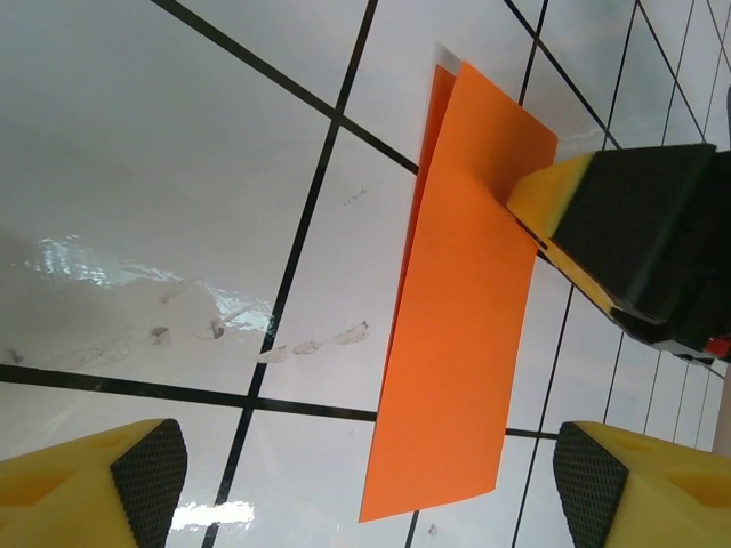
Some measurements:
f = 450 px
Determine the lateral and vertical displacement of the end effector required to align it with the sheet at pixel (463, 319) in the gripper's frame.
right: 0.045 m / down: 0.040 m
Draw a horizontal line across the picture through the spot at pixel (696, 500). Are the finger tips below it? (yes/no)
no
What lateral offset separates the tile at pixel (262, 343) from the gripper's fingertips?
left: 0.034 m
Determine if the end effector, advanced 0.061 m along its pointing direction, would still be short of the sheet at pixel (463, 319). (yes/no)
yes
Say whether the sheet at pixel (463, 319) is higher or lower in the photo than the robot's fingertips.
higher
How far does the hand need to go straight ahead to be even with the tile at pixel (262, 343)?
about 0.052 m
